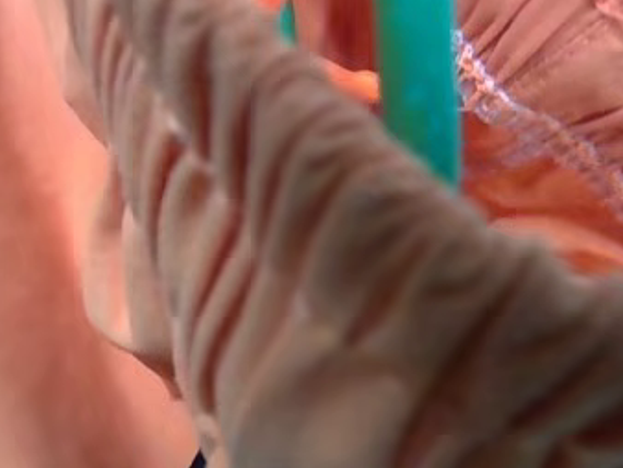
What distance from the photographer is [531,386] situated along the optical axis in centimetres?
6.2

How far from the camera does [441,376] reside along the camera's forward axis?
62 mm

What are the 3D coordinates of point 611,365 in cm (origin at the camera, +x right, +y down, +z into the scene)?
(2.5, 1.1, 6.2)

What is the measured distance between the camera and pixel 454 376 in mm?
62

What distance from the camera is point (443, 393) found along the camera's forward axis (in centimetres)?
6.2

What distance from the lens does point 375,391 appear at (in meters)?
0.062

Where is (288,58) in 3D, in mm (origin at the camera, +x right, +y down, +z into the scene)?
(-2, -14, 60)

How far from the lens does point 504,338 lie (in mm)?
62

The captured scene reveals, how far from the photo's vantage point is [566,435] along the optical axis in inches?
2.51

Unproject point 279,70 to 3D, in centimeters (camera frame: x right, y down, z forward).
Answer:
(-0.3, -1.3, 6.0)

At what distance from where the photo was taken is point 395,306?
0.203 feet

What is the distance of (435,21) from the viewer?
7.2 cm
